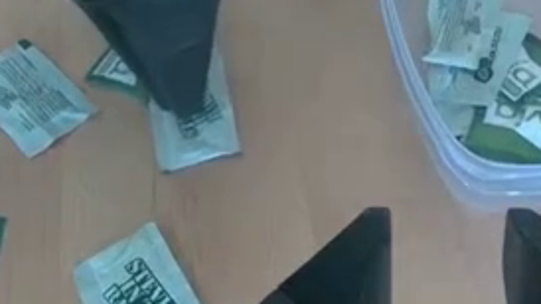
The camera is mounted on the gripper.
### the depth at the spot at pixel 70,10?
33.1 centimetres

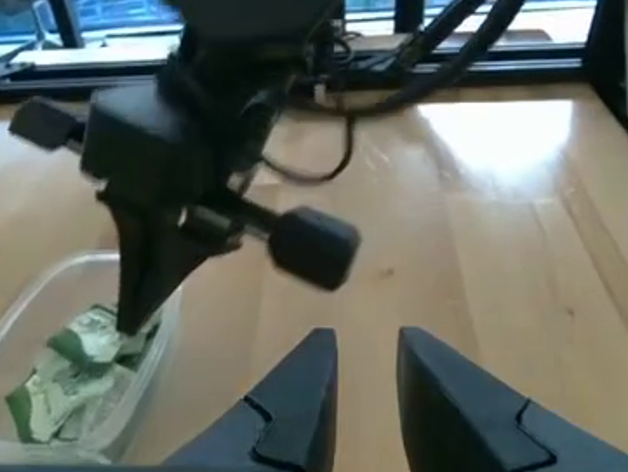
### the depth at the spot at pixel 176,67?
25.7 centimetres

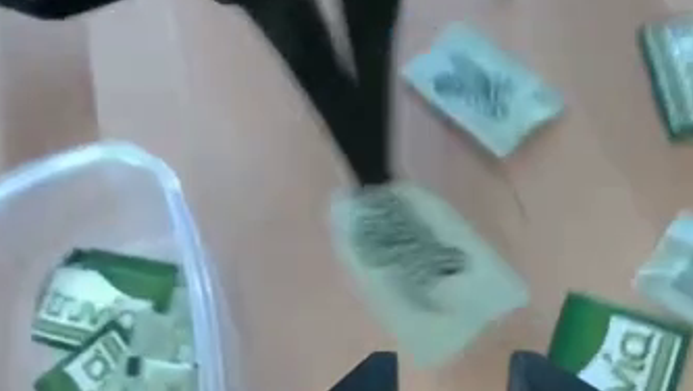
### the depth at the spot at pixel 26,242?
27.1 centimetres

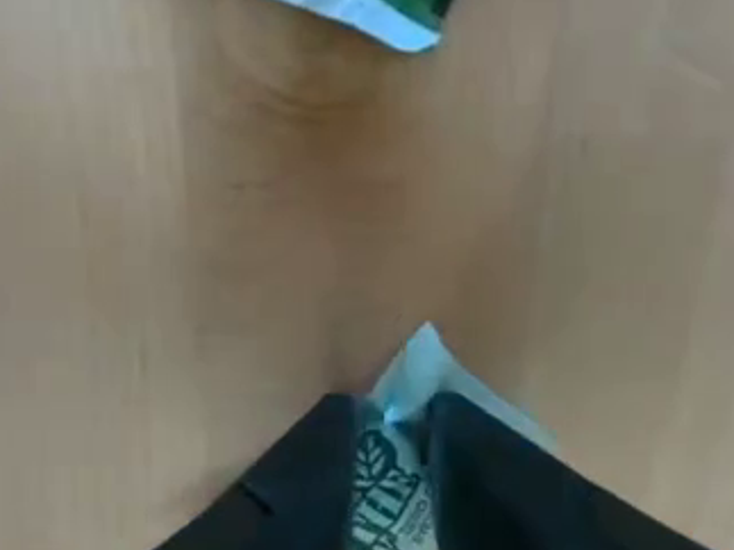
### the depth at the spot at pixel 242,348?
9.9 centimetres

